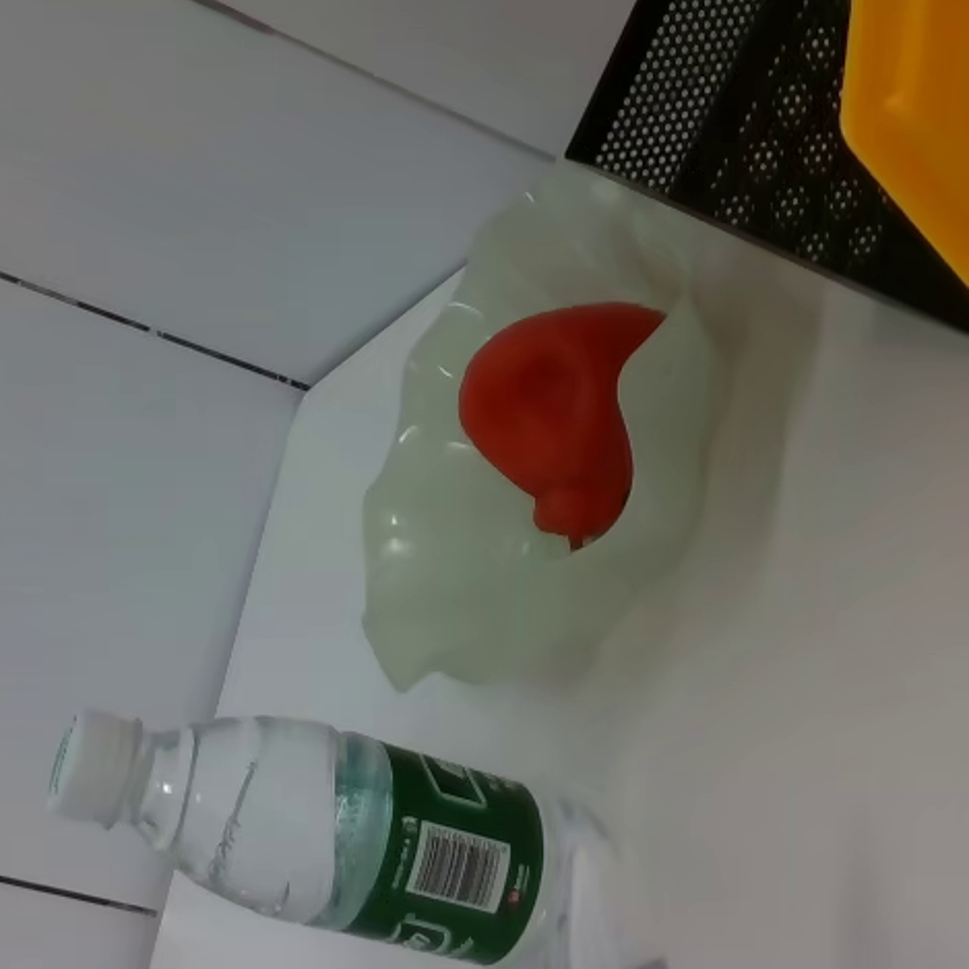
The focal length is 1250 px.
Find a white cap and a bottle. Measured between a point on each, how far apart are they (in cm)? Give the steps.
White cap: at (98, 746), depth ≈ 36.6 cm
Bottle: at (319, 825), depth ≈ 37.4 cm
Offset in the image plane ≈ 6.9 cm
Depth offset = 37.4 − 36.6 = 0.8 cm
Total distance = √(offset in the image plane² + depth offset²) = √(6.9² + 0.8²) = 6.9 cm
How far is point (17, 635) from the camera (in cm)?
87.2
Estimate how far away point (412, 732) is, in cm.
58.1
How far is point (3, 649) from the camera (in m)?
0.867
